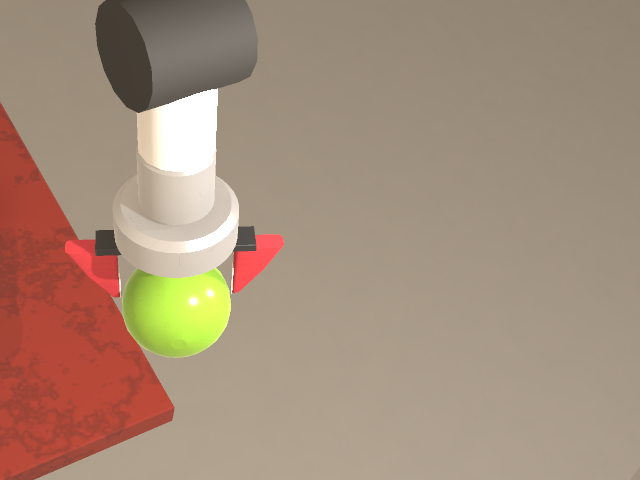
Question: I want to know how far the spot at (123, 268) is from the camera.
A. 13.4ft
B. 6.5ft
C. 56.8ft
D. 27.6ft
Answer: B

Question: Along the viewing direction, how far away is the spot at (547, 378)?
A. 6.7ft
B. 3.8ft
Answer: A

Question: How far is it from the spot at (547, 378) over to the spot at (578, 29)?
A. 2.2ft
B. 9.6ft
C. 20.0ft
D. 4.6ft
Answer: D

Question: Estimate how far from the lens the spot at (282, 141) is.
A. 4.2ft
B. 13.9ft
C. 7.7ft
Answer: C

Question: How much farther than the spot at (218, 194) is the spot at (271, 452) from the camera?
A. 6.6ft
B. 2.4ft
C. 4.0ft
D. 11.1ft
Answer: C

